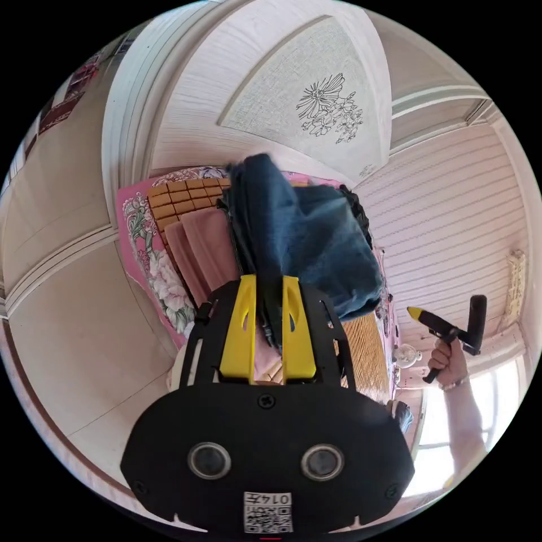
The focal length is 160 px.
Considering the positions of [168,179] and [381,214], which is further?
[381,214]

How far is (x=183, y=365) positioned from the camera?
0.06 m

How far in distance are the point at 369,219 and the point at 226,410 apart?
6.476ft

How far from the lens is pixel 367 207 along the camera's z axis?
4.856 feet

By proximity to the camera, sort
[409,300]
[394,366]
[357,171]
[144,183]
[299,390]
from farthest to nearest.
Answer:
1. [409,300]
2. [394,366]
3. [357,171]
4. [144,183]
5. [299,390]

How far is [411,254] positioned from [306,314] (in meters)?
2.04

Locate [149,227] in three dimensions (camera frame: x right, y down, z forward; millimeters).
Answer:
(-187, -75, 194)

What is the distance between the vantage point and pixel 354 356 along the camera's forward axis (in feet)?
1.71

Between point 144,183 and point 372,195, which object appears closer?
point 144,183

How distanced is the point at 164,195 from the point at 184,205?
0.134 feet

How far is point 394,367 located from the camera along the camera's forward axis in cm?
114.2

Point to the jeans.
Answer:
(305,248)

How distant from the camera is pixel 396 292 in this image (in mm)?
1625

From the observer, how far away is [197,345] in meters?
0.07

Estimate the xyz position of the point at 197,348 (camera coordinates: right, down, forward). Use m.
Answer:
(-0.037, 0.035, 0.068)

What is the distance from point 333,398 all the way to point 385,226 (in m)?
1.96

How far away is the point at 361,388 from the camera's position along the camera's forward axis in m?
0.53

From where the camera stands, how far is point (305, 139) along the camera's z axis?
353 mm

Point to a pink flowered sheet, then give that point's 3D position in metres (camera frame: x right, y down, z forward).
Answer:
(147, 248), at (-0.188, -0.042, 0.193)
